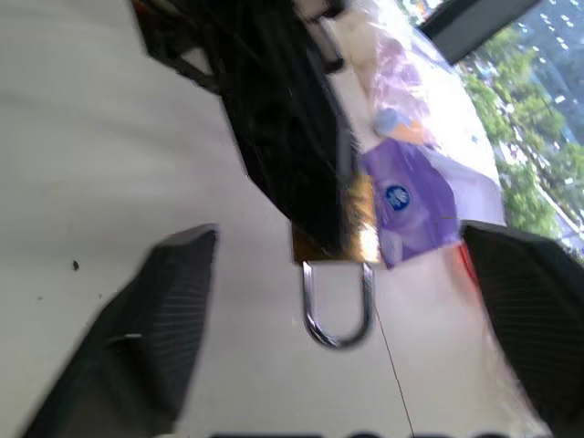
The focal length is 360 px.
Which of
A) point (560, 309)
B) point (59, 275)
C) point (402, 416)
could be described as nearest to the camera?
point (560, 309)

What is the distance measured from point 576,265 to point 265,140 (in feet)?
0.25

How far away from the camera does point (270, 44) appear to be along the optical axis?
0.09 m

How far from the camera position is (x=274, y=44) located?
3.65 inches

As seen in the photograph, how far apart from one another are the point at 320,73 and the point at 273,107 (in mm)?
15

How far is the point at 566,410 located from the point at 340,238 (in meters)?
0.06

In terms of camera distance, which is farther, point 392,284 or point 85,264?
point 392,284

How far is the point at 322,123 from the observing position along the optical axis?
0.09 meters

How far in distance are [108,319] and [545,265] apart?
0.08 meters

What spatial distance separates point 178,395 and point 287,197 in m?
0.05

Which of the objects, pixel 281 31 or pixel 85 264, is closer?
pixel 281 31

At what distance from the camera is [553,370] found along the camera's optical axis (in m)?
0.07

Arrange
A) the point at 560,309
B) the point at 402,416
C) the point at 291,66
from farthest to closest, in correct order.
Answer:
the point at 402,416 > the point at 291,66 > the point at 560,309

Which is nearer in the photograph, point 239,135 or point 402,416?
point 239,135

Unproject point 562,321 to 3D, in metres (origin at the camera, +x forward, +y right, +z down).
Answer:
(0.066, 0.051, 0.019)

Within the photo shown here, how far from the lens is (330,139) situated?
90 mm

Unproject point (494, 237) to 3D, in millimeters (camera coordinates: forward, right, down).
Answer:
(86, 50, 5)

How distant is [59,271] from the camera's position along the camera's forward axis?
0.17 meters

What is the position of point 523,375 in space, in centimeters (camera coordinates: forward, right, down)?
(7.5, 5.0, 3.3)

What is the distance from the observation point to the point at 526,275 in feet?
0.24

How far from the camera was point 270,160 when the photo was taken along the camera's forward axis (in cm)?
9.8

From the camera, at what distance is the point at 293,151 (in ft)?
0.31
